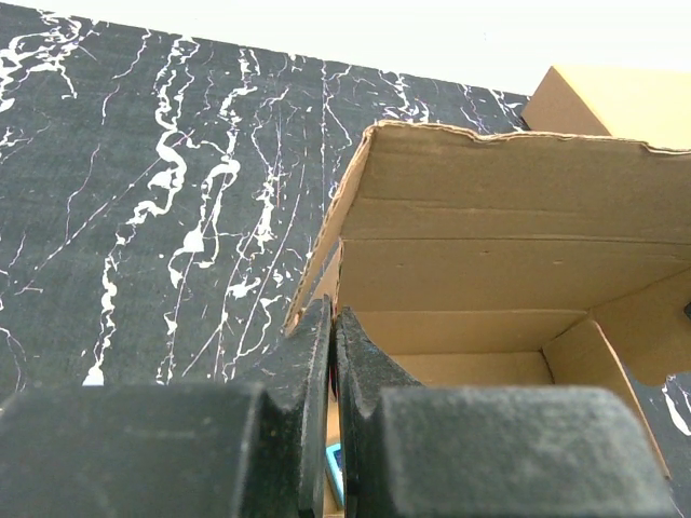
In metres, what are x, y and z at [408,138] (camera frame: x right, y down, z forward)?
(0.019, -0.032, 0.112)

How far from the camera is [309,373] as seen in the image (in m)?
0.085

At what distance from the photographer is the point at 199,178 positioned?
31.8cm

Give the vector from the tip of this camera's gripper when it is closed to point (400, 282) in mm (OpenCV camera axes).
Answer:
(29, -10, 34)

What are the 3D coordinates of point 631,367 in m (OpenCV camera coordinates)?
(0.156, 0.056, 0.222)

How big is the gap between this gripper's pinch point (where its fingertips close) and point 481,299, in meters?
0.093

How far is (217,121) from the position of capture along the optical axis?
0.358m

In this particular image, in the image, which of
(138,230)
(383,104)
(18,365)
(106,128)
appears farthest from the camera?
(383,104)

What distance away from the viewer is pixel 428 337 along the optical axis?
24.4 cm

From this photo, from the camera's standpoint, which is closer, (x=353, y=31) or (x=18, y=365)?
(x=18, y=365)

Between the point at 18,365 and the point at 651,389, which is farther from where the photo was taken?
the point at 651,389

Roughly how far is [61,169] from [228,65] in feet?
0.617

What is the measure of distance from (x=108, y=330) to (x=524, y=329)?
0.242m

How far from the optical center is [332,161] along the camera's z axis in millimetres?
358

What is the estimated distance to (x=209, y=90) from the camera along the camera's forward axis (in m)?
0.379

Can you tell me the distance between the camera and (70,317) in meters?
0.240

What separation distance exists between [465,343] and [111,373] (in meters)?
0.205

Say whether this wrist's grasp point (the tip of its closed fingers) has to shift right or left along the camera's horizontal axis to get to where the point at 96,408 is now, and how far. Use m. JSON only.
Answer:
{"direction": "left", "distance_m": 0.017}

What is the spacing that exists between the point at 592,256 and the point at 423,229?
81 millimetres

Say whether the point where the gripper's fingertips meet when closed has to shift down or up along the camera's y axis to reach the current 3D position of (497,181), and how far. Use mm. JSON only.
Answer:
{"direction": "up", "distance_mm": 43}

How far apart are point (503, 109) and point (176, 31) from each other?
353 mm

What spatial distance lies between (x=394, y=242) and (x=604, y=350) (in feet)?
0.541

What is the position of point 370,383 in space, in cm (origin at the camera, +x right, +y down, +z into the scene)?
(0.6, 2.3, 8.0)

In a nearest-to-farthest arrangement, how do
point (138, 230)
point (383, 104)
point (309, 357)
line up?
point (309, 357)
point (138, 230)
point (383, 104)

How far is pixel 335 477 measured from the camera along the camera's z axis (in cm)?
21.8

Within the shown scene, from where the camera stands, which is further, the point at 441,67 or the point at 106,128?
the point at 441,67

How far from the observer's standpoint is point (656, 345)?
20.8cm
